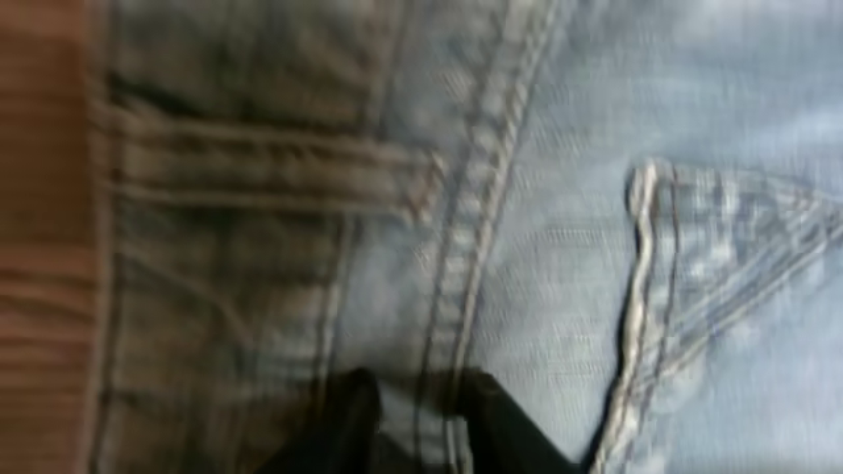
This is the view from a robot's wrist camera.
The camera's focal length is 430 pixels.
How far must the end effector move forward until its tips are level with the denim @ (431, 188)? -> 0.023 metres
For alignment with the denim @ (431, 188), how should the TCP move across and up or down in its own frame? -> right: 0.003 metres / up: 0.039 metres
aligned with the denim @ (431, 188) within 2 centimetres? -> no
